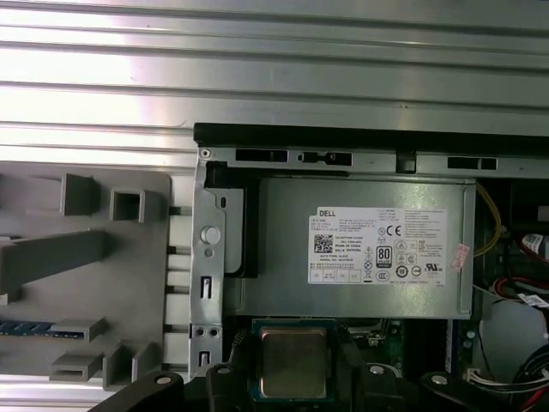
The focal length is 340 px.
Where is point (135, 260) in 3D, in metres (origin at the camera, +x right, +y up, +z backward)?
(-0.138, -0.050, -0.335)

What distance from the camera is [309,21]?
0.343m

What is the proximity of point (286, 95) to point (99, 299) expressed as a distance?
278 millimetres

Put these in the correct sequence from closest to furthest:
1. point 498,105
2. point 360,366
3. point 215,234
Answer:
point 360,366 → point 215,234 → point 498,105

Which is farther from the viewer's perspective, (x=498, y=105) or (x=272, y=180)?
(x=498, y=105)

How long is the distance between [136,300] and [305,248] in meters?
0.225

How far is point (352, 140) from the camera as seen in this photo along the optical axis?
0.174m

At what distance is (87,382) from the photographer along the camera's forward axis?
0.339 meters

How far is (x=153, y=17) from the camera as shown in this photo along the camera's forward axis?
0.339 meters

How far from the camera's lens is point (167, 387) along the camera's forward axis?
9.7cm

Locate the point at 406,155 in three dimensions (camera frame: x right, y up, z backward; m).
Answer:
(0.070, 0.029, -0.180)

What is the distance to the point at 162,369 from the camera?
1.121 ft

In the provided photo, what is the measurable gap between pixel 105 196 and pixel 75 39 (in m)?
0.162

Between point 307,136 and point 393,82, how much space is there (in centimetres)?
22.4

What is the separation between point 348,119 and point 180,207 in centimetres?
19.3

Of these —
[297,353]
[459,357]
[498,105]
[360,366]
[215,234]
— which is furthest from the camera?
[498,105]

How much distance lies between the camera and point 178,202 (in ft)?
1.121

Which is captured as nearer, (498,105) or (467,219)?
(467,219)

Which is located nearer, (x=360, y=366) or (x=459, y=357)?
(x=360, y=366)

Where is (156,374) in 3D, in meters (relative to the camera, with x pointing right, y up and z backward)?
(-0.036, -0.050, -0.103)

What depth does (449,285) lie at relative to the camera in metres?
0.190

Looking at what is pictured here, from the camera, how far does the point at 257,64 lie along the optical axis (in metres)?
0.343

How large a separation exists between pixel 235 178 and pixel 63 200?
0.203 metres
